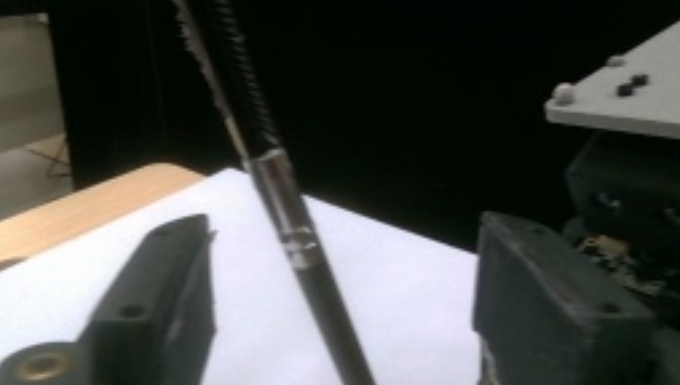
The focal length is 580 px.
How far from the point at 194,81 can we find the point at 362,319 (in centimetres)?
107.6

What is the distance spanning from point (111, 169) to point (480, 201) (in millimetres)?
900

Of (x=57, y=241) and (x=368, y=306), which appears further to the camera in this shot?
(x=57, y=241)

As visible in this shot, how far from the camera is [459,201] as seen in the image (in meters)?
1.13

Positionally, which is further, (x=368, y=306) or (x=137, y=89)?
(x=137, y=89)

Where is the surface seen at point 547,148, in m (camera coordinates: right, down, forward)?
(0.347, -0.073, 1.018)

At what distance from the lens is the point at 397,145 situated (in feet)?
3.77

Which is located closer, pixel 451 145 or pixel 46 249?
pixel 46 249

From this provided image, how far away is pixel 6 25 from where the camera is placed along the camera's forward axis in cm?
146.8

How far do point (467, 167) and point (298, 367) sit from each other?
79.9cm

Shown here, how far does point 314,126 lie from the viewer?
48.52 inches

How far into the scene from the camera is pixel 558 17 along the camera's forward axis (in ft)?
3.15

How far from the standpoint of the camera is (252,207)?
543mm

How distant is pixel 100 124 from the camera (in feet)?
4.45

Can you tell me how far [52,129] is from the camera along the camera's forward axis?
5.547ft

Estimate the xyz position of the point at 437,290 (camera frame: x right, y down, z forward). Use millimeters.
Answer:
(75, 76, 455)

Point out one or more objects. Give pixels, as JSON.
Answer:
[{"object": "slim bottle brush", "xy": [285, 209]}]

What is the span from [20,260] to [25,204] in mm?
1518
